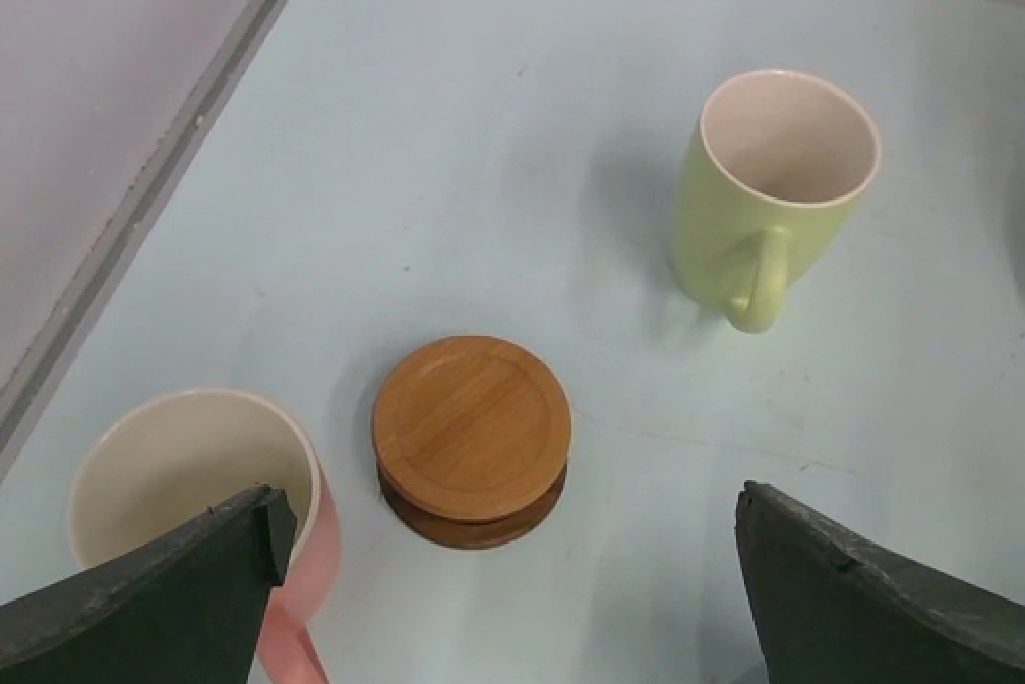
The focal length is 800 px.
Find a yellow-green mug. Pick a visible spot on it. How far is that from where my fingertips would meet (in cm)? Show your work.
Where the fingertips would meet: at (505, 510), depth ≈ 14.9 cm
Yellow-green mug: at (781, 163), depth ≈ 39.2 cm
Forward = object depth - fingertip depth = 39.2 - 14.9 = 24.3 cm
Right of the fingertips ≈ 13.4 cm
Down from the fingertips ≈ -14.2 cm
Straight-line distance = √(forward² + right² + down²) = √(24.3² + 13.4² + (-14.2)²) = 31.2 cm
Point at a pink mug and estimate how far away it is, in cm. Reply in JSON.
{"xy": [186, 450], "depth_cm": 29.5}
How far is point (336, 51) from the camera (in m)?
0.50
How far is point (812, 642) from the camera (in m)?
0.11
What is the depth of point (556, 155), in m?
0.47
